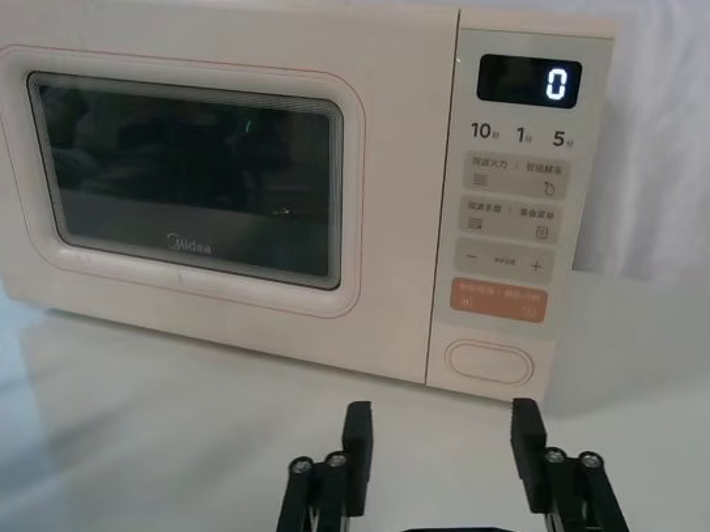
Q1. How far away from the viewer does the wide oval button located at 484,360 sit? Measure in inches. Number only.
A1. 13.2

Q2. What is the real-world size of the wide oval button located at 484,360 at its longest? Measure in inches. Number only.
A2. 2.3

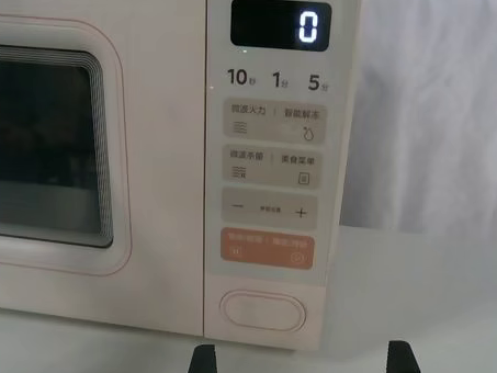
Q3. How far away from the viewer does the orange key located at 268,248 sit? Measure in inches. Number only.
A3. 10.6

Q4. What is the real-world size of the orange key located at 268,248 at its longest? Measure in inches. Number only.
A4. 2.3

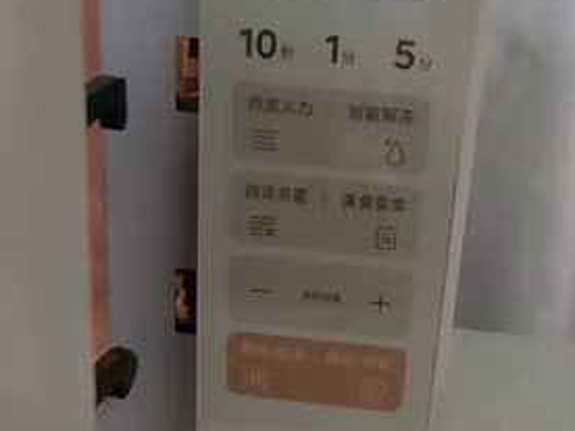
Q5. How far away from the viewer does the orange key located at 315,371 sit? Measure in inches. Number only.
A5. 10.6

